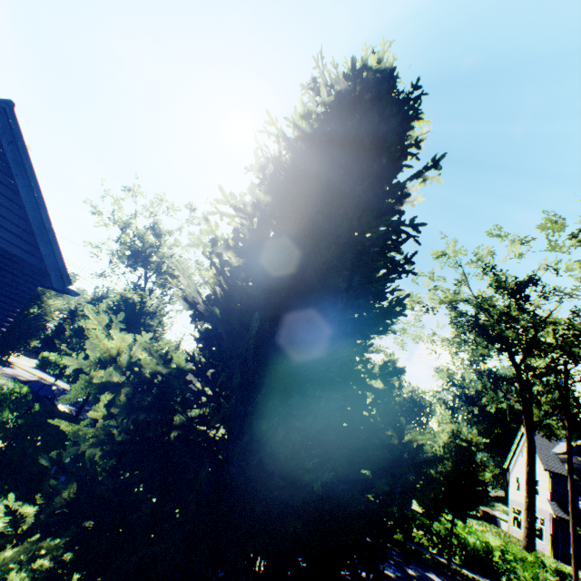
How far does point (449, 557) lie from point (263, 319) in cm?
1812

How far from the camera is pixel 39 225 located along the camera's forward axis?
6121mm

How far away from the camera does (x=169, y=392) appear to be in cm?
397

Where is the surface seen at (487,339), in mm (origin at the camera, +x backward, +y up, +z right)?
(-22938, -3907, 15519)

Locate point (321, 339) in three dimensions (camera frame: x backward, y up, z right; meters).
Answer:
(-5.00, -0.85, 0.54)

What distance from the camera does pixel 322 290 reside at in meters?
4.75

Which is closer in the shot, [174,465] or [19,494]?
[174,465]

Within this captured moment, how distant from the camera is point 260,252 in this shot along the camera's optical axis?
5.46m

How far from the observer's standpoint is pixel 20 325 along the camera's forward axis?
15.8 m

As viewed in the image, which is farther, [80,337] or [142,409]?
[80,337]

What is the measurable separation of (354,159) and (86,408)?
24315 mm

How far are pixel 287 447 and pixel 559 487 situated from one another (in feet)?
123

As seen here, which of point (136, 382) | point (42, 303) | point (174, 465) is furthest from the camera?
point (42, 303)

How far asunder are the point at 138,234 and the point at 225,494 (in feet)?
116

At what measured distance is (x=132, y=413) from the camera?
12.2ft

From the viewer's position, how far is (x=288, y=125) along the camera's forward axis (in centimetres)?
712

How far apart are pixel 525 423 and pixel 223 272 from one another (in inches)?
1024

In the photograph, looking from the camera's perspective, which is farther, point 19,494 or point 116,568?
point 19,494

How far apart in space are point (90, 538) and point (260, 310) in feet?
11.9

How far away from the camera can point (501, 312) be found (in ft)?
66.5

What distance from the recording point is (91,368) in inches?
129

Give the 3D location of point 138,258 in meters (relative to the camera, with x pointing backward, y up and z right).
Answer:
(-33.06, 3.67, -17.31)

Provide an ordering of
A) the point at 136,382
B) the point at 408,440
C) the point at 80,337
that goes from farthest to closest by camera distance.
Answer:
the point at 80,337
the point at 408,440
the point at 136,382
